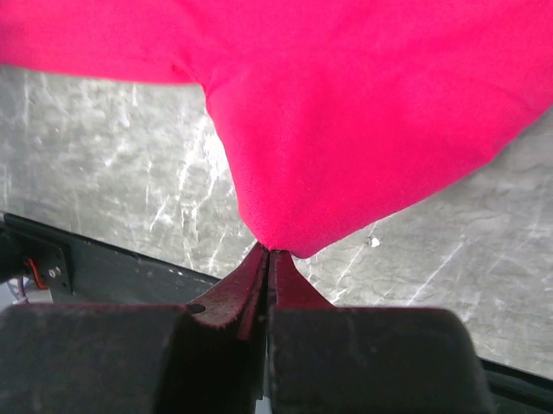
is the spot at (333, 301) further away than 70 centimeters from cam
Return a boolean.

false

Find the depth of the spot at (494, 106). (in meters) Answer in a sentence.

From where the picture was taken, the spot at (494, 106) is about 0.18 meters away.

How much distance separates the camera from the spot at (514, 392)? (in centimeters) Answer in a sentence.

Seen from the camera, the spot at (514, 392) lies at a depth of 24 centimeters.

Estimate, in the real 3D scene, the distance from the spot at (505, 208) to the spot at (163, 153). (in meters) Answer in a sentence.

Going straight from the spot at (505, 208) to the spot at (163, 153) covers 0.26 meters.

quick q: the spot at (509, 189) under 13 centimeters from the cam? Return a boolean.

false

